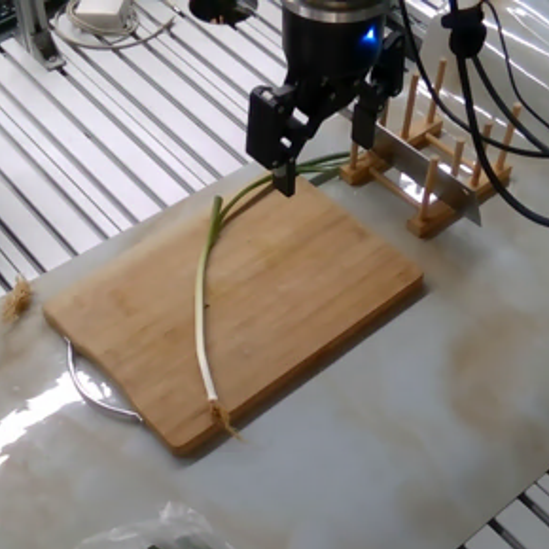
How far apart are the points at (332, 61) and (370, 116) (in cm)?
11.5
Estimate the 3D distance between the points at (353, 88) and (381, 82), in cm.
5.6
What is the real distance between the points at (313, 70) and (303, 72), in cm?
0.8
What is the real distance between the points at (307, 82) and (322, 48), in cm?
3.5
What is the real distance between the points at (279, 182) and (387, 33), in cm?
14.3
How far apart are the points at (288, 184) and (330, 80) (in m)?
0.091
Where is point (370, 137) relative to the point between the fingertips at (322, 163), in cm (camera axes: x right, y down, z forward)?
4.0, -2.3, 0.3
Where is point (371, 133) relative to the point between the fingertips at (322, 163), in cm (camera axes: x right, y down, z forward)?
4.2, -2.6, 0.0
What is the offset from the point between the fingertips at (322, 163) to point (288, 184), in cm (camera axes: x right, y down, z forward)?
-2.9, 2.4, -3.3
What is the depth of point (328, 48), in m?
0.613
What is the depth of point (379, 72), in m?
0.728
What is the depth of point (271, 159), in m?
0.669
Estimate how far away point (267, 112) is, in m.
0.638
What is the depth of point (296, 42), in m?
0.622
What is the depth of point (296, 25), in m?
0.612
